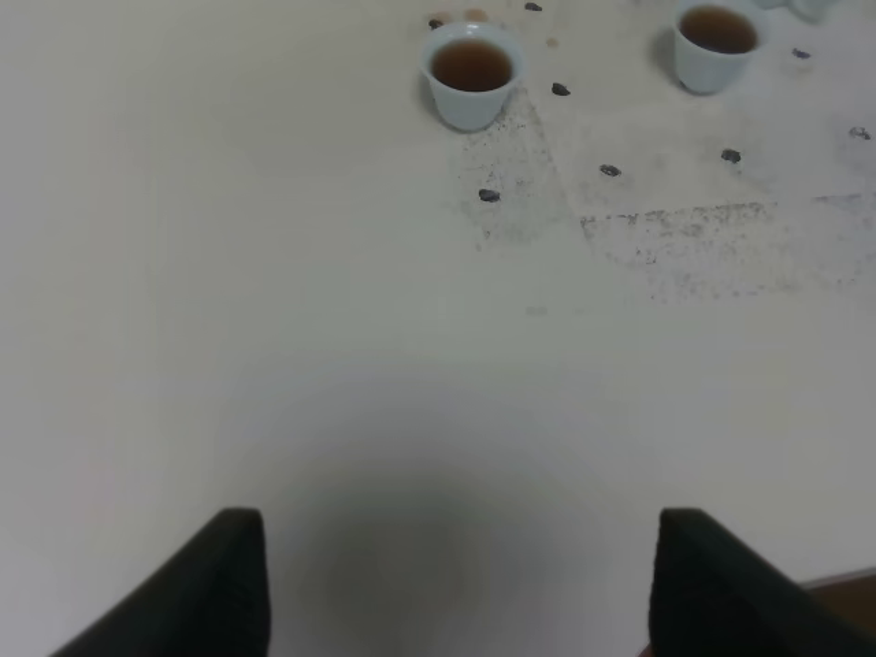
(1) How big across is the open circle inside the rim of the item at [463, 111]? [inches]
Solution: 1.9
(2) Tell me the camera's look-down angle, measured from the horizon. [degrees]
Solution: 57
